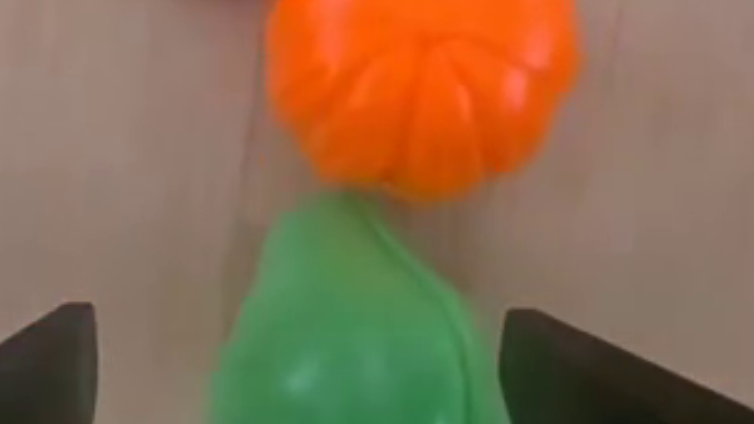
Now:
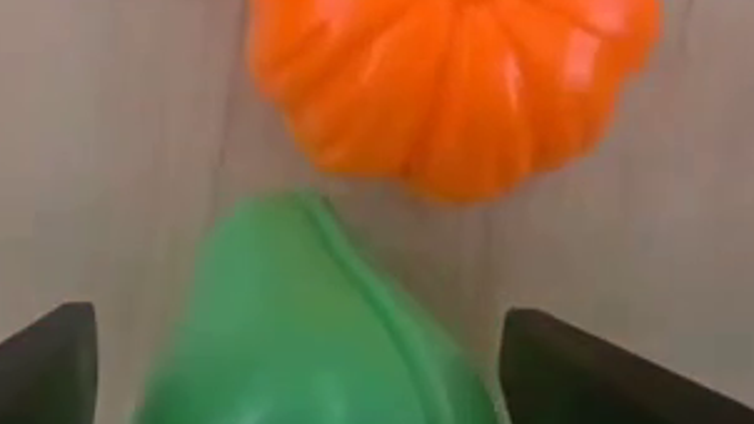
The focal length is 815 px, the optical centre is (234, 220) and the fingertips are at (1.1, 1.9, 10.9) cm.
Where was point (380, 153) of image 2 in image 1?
[367, 163]
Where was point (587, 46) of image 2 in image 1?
[520, 79]
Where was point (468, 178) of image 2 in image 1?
[435, 181]
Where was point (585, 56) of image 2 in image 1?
[518, 87]
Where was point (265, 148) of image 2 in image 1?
[280, 160]
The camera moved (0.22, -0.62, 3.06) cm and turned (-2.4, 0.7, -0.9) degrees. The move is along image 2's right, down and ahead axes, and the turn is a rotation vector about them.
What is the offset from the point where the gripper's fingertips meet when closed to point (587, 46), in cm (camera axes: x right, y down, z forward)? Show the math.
In image 1: (520, 79)
Lens distortion: small
With the camera's turn undone = (520, 79) rotated by (2.4, -0.7, 0.9) degrees = (514, 49)
Disparity in x = 514 − 587 = -73 px
Pixels from centre = 514 − 234 = 280 px
Depth = (focal length × move right − pixels from centre × move ahead) ÷ disparity = (815 × 0.22 − 280 × 3.06) ÷ (-73) = (179.3 − 856.8) ÷ (-73) = -677.5 ÷ (-73) = 9.3 cm
Right of the camera = (x − centre x) × depth ÷ focal length = (587 − 234) × 9.3 ÷ 815 = 4.0 cm
Down from the camera = (y − centre y) × depth ÷ focal length = (46 − 220) × 9.3 ÷ 815 = -2.0 cm
From the fingertips = (right, down, depth) − fingertips = (4.0, -2.0, 9.3) − (1.1, 1.9, 10.9) = (2.9, -3.9, -1.6) cm
Would closing now pinch that exact spot? no
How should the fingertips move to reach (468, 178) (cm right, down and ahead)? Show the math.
In image 1: (435, 181)
Lens distortion: small
With the camera's turn undone = (435, 181) rotated by (2.4, -0.7, 0.9) degrees = (426, 150)
Disparity in x = 426 − 468 = -42 px
Pixels from centre = 426 − 234 = 192 px
Depth = (focal length × move right − pixels from centre × move ahead) ÷ disparity = (815 × 0.22 − 192 × 3.06) ÷ (-42) = (179.3 − 587.52) ÷ (-42) = -408.22 ÷ (-42) = 9.7 cm
Right of the camera = (x − centre x) × depth ÷ focal length = (468 − 234) × 9.7 ÷ 815 = 2.8 cm
Down from the camera = (y − centre y) × depth ÷ focal length = (178 − 220) × 9.7 ÷ 815 = -0.5 cm
From the fingertips = (right, down, depth) − fingertips = (2.8, -0.5, 9.7) − (1.1, 1.9, 10.9) = (1.7, -2.4, -1.2) cm
Would closing now pinch that exact spot? no
